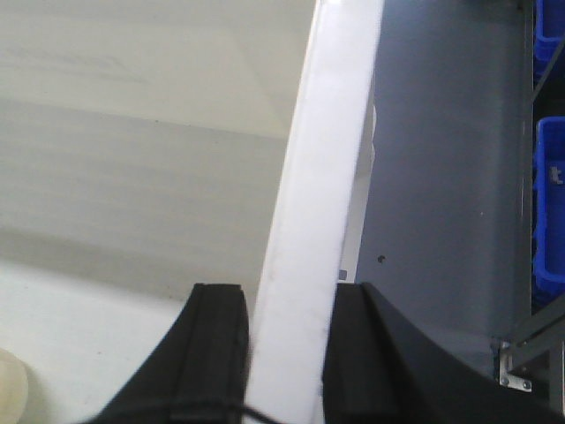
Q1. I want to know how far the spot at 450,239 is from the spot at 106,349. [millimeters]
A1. 1067 millimeters

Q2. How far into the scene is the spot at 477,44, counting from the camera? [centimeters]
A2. 153.5 centimeters

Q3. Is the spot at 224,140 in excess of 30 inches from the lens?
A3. no

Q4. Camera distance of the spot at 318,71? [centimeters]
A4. 13.3 centimeters

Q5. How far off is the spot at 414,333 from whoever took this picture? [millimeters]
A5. 86 millimeters

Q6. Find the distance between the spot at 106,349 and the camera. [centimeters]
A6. 32.4 centimeters

